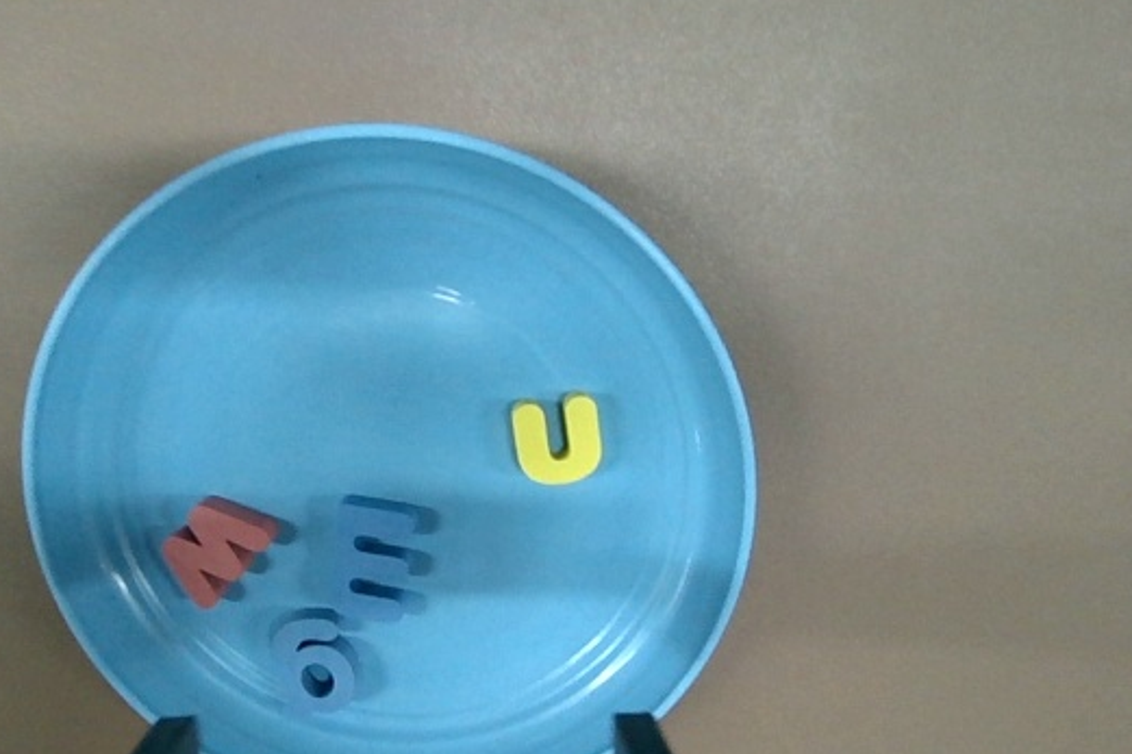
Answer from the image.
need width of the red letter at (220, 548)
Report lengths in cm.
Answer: ~2.4 cm
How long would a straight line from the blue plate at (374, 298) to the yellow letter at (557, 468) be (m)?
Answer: ~0.069 m
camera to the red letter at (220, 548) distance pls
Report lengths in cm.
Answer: ~24.8 cm
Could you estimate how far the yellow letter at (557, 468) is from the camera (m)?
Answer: ~0.234 m
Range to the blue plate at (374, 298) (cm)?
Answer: ~23.2 cm
